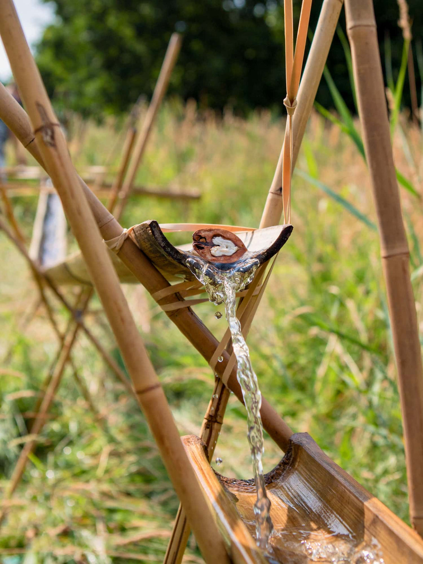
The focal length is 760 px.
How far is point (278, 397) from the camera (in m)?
1.22
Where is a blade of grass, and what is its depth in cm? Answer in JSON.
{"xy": [400, 87], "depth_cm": 82.8}
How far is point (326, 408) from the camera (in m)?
1.21
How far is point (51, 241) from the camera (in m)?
1.48
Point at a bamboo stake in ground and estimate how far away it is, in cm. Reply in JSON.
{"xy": [150, 118], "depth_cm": 117.9}
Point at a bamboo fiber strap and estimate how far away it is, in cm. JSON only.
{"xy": [200, 225], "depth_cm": 52.8}
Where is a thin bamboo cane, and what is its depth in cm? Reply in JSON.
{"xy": [266, 221], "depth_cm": 56.4}
